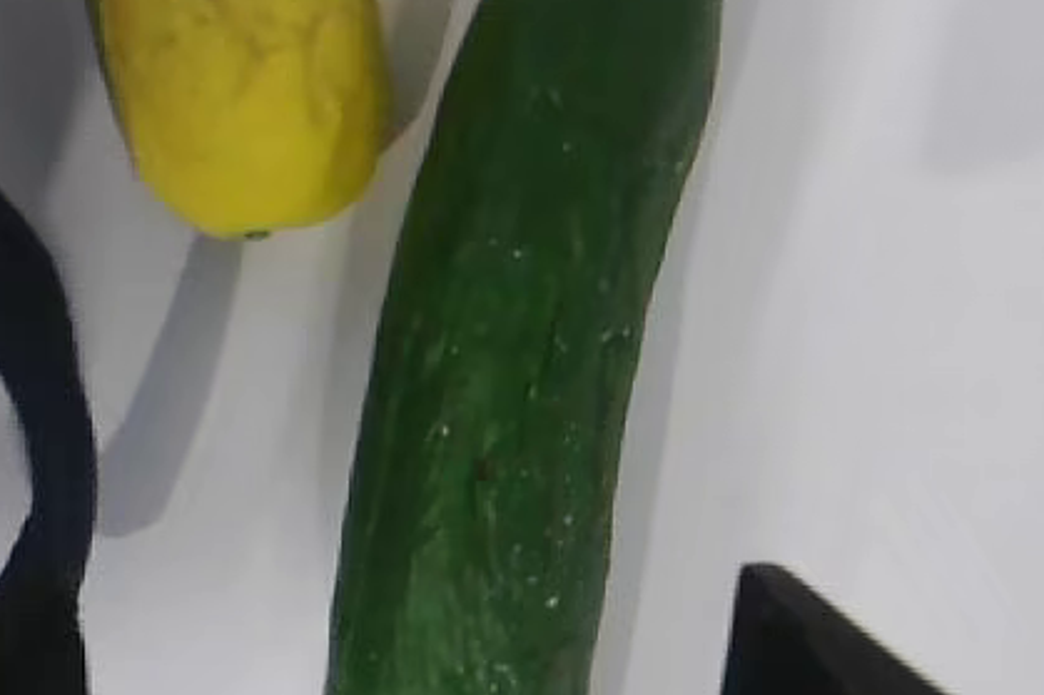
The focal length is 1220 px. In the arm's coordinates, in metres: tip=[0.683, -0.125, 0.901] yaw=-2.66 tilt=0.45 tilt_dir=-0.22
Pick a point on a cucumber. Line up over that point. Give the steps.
Cucumber: pixel (517, 419)
Where the gripper would land: (529, 515)
Gap right in the picture ≈ -0.002 m
Gap up in the picture ≈ 0.013 m
Picture right, in the arm's axes = (cos(yaw), sin(yaw)) = (cos(-2.66), sin(-2.66)) = (-0.886, -0.463)
Picture up, in the arm's axes = (-sin(yaw), cos(yaw)) = (0.463, -0.886)
Move = gap right × picture right + gap up × picture up = -0.002 × (-0.886, -0.463) + 0.013 × (0.463, -0.886) = (0.008, -0.011) m
New position = tip + move = (0.683, -0.125) + (0.008, -0.011) = (0.691, -0.136) m
Distance to move = √(0.008² + (-0.011)²) = 0.014 m
Lined up already (within 0.02 m)? 0.014 < 0.02, so yes
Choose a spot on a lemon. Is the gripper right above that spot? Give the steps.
Lemon: pixel (232, 31)
Where the gripper would land: (529, 515)
Gap right in the picture ≈ -0.046 m
Gap up in the picture ≈ 0.070 m
Picture right, in the arm's axes = (cos(yaw), sin(yaw)) = (cos(-2.66), sin(-2.66)) = (-0.886, -0.463)
Picture up, in the arm's axes = (-sin(yaw), cos(yaw)) = (0.463, -0.886)
Move = gap right × picture right + gap up × picture up = -0.046 × (-0.886, -0.463) + 0.070 × (0.463, -0.886) = (0.073, -0.041) m
New position = tip + move = (0.683, -0.125) + (0.073, -0.041) = (0.756, -0.166) m
Distance to move = √(0.073² + (-0.041)²) = 0.084 m
Lined up (within 0.02 m)? 0.084 ≥ 0.02, so no
